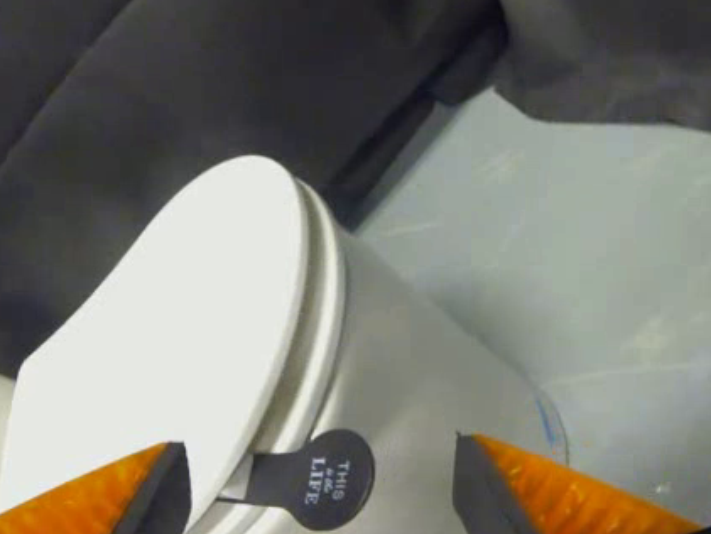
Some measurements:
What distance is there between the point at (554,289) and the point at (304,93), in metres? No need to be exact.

0.55 metres

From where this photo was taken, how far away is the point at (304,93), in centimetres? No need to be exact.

88 centimetres

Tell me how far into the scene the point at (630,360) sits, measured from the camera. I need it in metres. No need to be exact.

0.53 metres

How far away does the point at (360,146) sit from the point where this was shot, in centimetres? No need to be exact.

100 centimetres

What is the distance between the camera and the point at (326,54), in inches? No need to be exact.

33 inches

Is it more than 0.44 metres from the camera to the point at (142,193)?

yes

